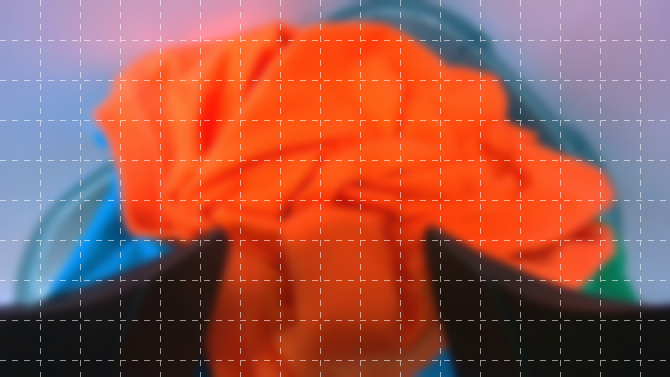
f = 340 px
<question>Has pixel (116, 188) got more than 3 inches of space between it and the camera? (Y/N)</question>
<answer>Y.</answer>
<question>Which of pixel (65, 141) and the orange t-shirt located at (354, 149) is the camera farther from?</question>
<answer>Pixel (65, 141).</answer>
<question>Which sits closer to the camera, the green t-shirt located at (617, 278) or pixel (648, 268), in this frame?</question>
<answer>The green t-shirt located at (617, 278).</answer>
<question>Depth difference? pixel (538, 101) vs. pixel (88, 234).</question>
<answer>2.0 inches.</answer>
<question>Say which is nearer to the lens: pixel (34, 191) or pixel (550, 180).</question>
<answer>Pixel (550, 180).</answer>
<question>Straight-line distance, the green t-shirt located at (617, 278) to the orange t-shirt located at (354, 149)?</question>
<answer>6.2 inches.</answer>
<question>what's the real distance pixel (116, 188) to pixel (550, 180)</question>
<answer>8.7 inches.</answer>
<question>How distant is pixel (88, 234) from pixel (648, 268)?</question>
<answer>12.7 inches.</answer>
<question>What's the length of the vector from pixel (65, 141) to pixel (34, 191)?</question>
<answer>1.9 inches.</answer>
